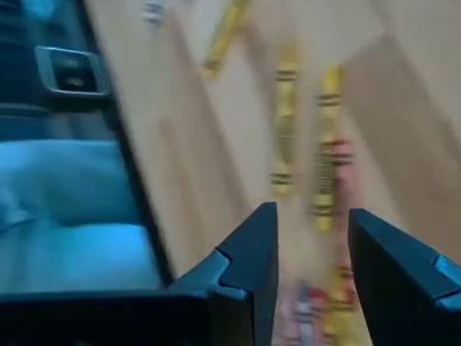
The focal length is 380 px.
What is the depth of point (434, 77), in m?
0.183
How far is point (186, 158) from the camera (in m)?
0.284
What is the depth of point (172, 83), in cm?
29.1
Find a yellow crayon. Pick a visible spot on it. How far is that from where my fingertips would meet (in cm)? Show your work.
Where the fingertips would meet: at (322, 221), depth: about 10.9 cm
Yellow crayon: at (288, 57), depth: about 23.0 cm
Ahead = object depth - fingertip depth = 23.0 - 10.9 = 12.1 cm
Right of the fingertips: about -0.9 cm
Down from the fingertips: about -7.9 cm
Straight-line distance = sqrt(ahead^2 + right^2 + down^2) = sqrt(12.1^2 + (-0.9)^2 + (-7.9)^2) = 14.5 cm
